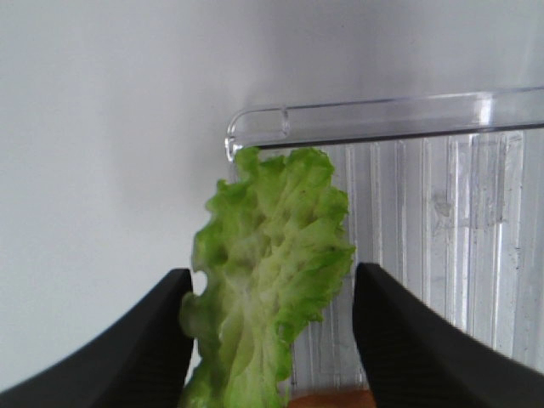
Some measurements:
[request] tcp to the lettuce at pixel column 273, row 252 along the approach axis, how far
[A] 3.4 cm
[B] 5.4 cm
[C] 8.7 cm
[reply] A
